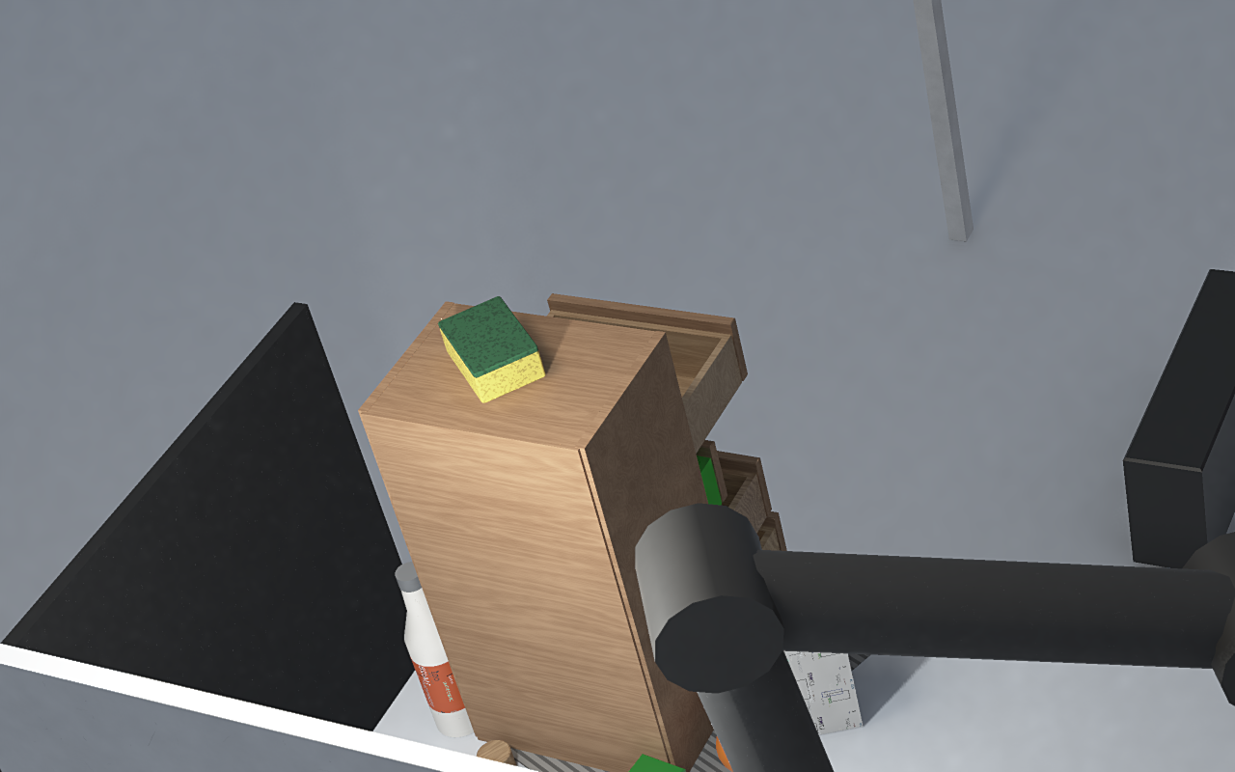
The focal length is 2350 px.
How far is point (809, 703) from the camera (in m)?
2.511
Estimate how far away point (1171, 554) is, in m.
3.878
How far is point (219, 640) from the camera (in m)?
2.821
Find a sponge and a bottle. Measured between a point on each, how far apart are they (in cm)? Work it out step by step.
Sponge: at (491, 349), depth ≈ 232.1 cm
Bottle: at (430, 658), depth ≈ 257.6 cm
Difference in the image plane ≈ 34.3 cm
Depth difference = 257.6 − 232.1 = 25.5 cm
Distance = √(difference in the image plane² + depth difference²) = √(34.3² + 25.5²) = 42.7 cm
